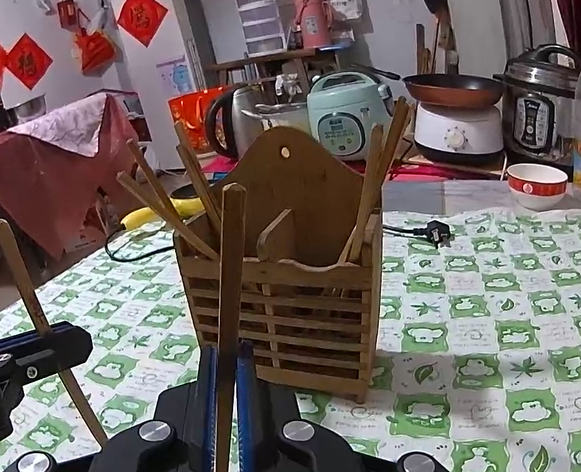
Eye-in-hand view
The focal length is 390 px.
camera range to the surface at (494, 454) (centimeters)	20.7
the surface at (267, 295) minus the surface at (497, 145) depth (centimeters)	-52.3
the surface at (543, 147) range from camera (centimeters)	71.5
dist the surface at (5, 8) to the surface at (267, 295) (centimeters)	294.8
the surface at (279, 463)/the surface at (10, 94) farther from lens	surface at (10, 94)
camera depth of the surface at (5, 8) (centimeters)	179.9
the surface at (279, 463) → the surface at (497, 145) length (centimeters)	90.6
